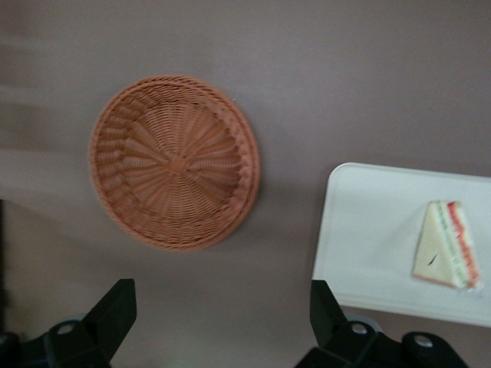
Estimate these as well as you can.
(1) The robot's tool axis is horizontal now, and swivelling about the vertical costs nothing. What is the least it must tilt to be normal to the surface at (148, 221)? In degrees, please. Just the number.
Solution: 43
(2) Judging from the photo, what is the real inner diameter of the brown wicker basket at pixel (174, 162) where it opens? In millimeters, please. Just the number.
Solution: 273
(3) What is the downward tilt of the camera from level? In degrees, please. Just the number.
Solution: 78
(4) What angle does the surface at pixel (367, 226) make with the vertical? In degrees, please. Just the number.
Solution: 89
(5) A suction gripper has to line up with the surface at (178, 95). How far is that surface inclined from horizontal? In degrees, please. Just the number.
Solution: 59
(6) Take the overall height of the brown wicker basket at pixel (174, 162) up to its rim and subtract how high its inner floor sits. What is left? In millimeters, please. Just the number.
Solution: 45
